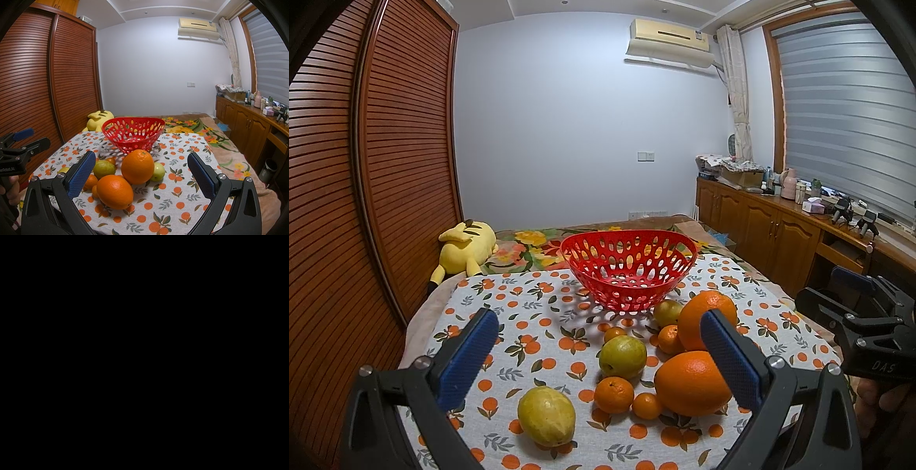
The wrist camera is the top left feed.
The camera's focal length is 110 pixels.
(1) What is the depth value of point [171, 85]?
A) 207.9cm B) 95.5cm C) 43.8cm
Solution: A
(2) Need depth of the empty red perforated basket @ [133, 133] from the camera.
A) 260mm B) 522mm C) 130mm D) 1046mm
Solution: B
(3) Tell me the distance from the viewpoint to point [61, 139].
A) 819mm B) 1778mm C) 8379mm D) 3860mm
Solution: A
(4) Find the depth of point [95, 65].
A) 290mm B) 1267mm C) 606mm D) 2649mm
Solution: B
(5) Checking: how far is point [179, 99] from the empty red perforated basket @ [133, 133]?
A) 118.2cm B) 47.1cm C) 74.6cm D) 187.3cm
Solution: D
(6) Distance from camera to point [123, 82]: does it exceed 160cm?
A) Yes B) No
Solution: A
